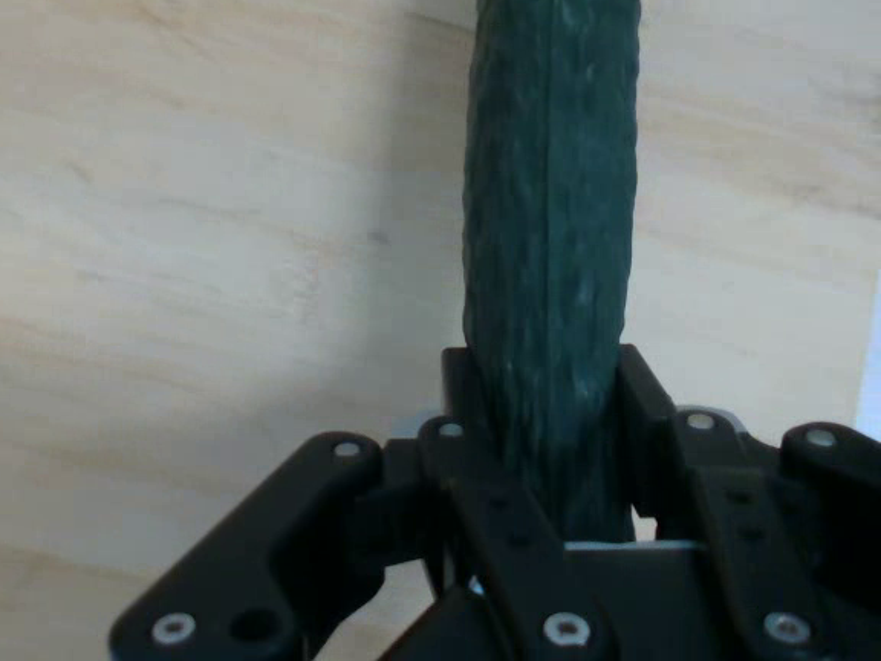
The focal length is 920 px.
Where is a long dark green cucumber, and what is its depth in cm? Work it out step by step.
Location: (549, 193)
Endpoints: (465, 230), (630, 233)
Apparent span = √((630 − 465)² + (233 − 230)²) = 165 px
True span ≈ 3.2 cm
Distance from the camera = focal length × true span ÷ apparent span = 920 × 3.2 ÷ 165 = 17.8 cm
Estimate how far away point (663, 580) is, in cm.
11.2
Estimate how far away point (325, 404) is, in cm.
24.2
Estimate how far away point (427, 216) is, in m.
0.252
